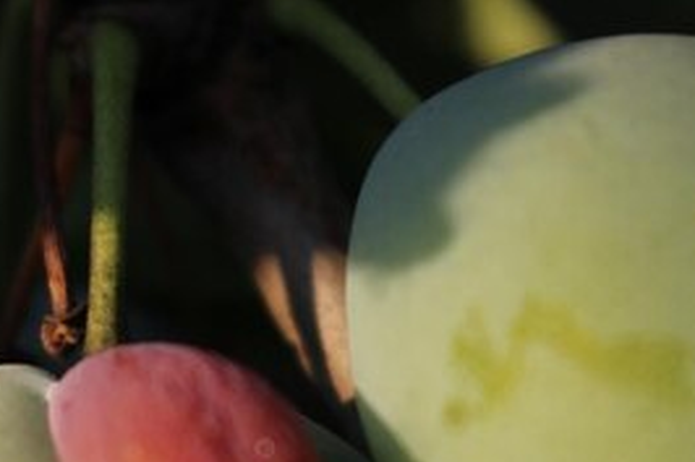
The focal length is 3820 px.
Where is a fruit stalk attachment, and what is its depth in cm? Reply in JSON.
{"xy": [111, 176], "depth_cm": 20.6}
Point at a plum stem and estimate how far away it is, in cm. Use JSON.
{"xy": [1, 144], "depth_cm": 23.7}
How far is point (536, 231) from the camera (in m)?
0.193
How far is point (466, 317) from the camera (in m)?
0.193
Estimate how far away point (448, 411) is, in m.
0.194
